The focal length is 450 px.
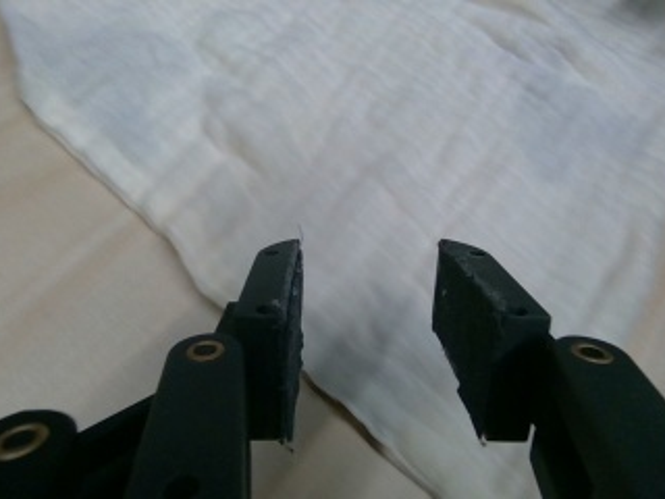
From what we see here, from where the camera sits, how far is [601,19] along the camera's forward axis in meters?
0.234

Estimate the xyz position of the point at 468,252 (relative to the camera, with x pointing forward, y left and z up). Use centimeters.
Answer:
(9.8, -2.9, -0.1)

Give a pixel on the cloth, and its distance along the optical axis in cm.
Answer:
(389, 134), 18.3 cm

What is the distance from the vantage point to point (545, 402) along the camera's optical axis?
0.071 metres

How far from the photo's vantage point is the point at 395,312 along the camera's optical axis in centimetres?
14.9

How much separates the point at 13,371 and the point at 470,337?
12.6cm

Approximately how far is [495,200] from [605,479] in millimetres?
135

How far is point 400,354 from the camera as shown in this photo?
0.469ft

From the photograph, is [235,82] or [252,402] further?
[235,82]

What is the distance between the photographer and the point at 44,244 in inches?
5.70

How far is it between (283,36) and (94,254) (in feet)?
0.407

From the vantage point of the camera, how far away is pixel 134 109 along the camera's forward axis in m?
0.173

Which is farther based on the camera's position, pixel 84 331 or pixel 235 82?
pixel 235 82

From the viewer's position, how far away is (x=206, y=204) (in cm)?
15.8

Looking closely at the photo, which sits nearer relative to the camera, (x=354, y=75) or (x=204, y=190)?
(x=204, y=190)

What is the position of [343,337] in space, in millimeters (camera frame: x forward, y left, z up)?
(143, -4, -28)

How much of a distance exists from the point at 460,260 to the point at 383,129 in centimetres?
10.3

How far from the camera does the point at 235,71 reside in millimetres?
187
